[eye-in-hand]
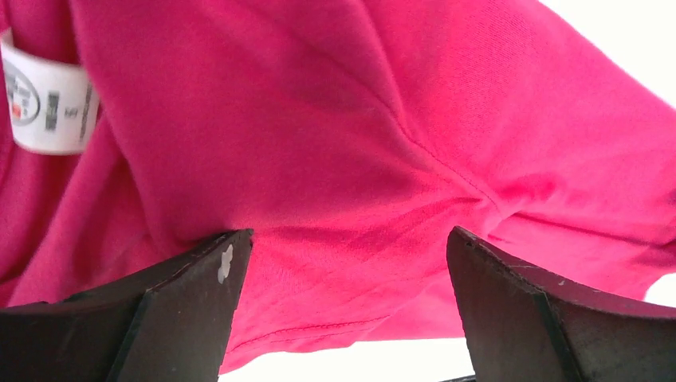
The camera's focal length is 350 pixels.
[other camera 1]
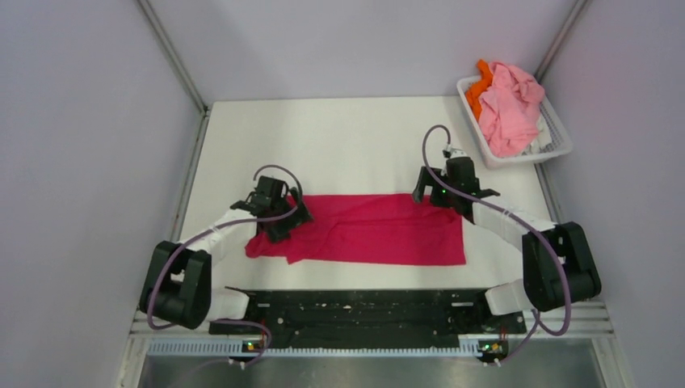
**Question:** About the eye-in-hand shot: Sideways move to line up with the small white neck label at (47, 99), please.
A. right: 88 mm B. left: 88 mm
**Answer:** B

